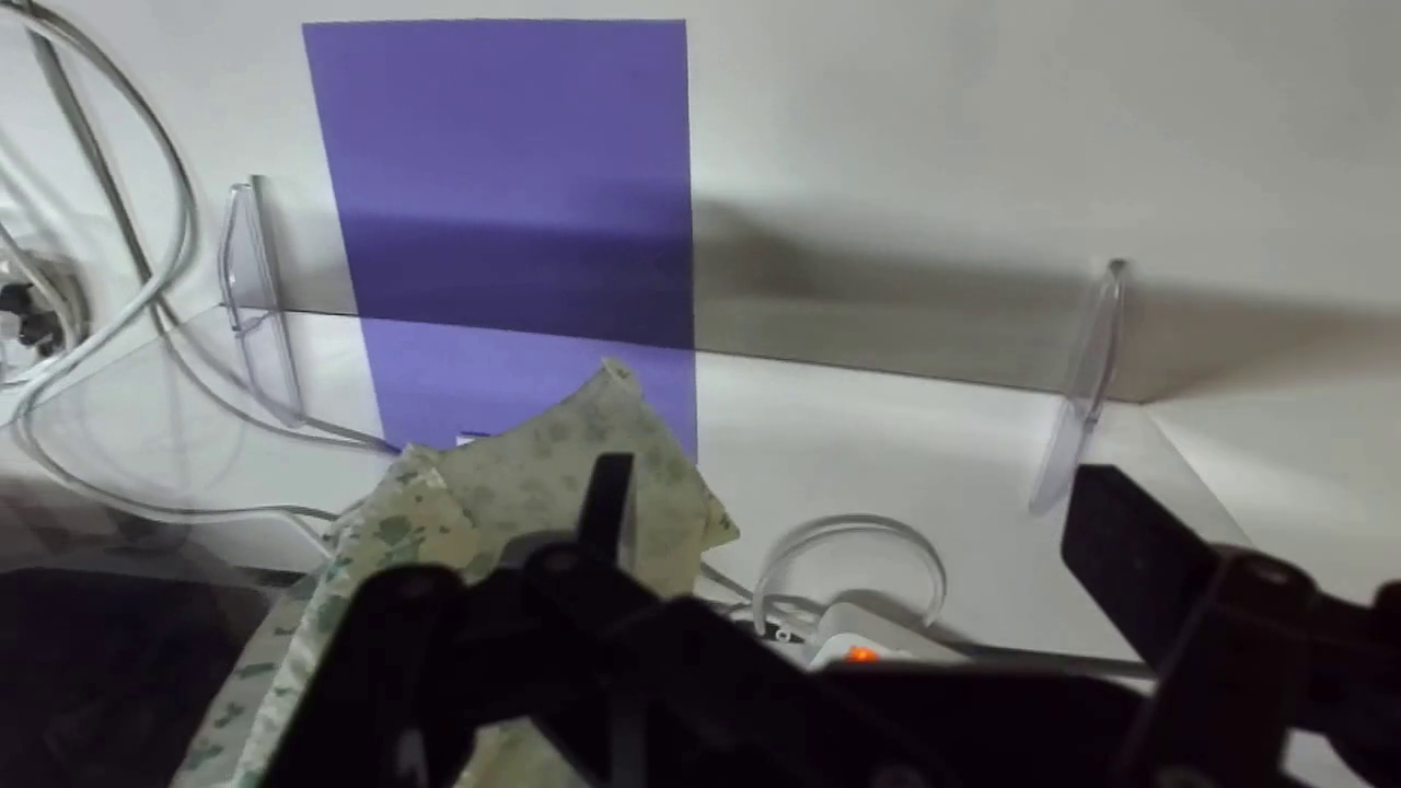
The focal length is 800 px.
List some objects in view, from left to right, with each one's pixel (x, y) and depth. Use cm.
- clear plastic bracket: [246, 257]; 60.8 cm
- purple sheet: [513, 196]; 57.1 cm
- white cable: [810, 534]; 66.6 cm
- white power strip: [845, 632]; 66.0 cm
- clear plastic bracket: [1095, 359]; 57.2 cm

